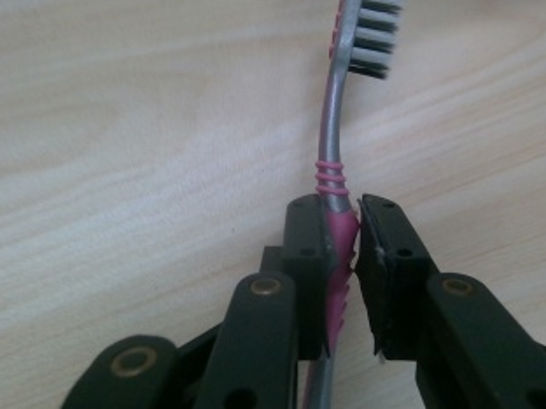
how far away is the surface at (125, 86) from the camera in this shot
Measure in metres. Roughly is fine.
Estimated at 0.13 metres.
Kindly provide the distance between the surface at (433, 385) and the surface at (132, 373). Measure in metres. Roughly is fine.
Close to 0.05 metres.
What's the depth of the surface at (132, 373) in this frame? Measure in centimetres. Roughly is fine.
Maybe 6 centimetres.
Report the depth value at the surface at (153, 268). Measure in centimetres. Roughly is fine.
Maybe 12 centimetres.
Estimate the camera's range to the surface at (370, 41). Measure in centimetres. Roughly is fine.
Approximately 10 centimetres.
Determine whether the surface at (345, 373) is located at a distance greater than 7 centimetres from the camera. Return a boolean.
True
